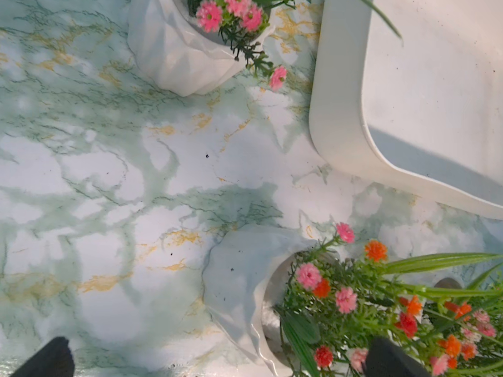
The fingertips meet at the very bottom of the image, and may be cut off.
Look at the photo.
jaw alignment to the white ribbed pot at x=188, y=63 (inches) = 0.6 left / 2.5 up
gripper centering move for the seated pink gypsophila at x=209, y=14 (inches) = 0.1 left / 3.5 up
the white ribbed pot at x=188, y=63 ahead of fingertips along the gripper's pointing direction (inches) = 5.7
